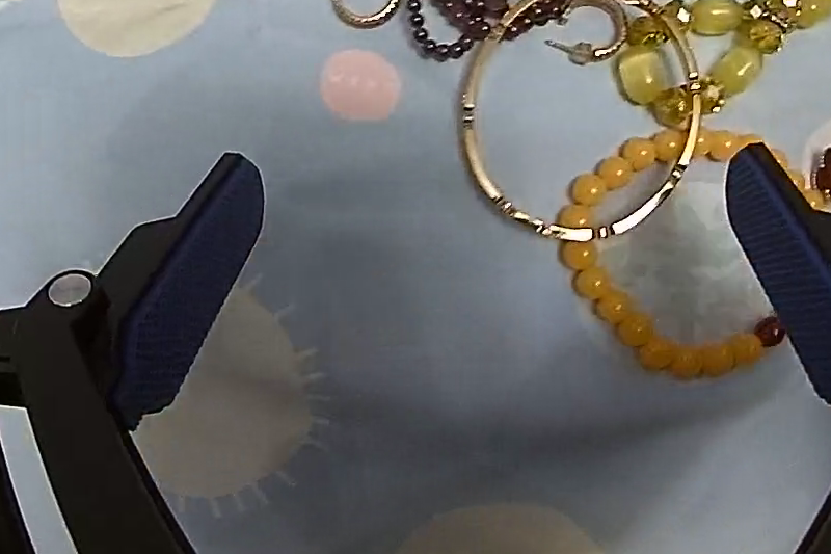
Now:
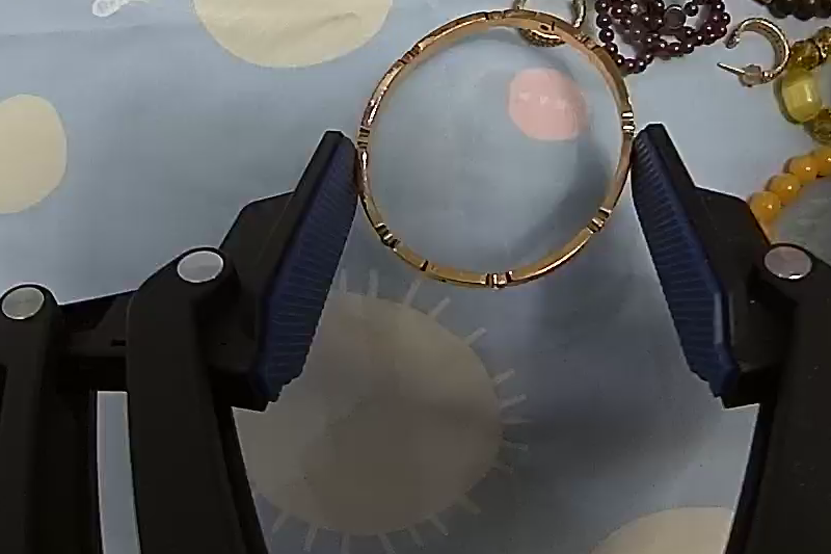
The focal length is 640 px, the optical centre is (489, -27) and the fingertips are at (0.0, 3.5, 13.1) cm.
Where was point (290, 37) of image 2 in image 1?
[132, 28]
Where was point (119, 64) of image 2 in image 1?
out of view
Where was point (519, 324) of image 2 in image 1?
[325, 303]
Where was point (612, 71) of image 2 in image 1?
[429, 53]
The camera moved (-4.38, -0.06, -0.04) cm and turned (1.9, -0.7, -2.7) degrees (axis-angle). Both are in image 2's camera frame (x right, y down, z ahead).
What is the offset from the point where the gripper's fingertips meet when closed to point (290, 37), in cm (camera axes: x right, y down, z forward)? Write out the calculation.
Same point in image 1: (132, 28)
Lens distortion: too large to triangulate
Depth ≈ 15.0 cm
Right of the camera ≈ -4.8 cm
Down from the camera ≈ 1.6 cm
From the fingertips = (right, down, depth) - fingertips = (-4.8, 1.6, 15.0) - (0.0, 3.5, 13.1) = (-4.8, -1.9, 1.9) cm
Between the fingers? no
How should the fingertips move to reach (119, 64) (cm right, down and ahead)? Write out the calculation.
Same point in image 1: out of view, so can't triangulate
Depth ≈ 14.1 cm
Right of the camera ≈ -9.3 cm
Down from the camera ≈ 2.3 cm
From the fingertips = (right, down, depth) - fingertips = (-9.3, 2.3, 14.1) - (0.0, 3.5, 13.1) = (-9.3, -1.2, 1.0) cm
Between the fingers? no
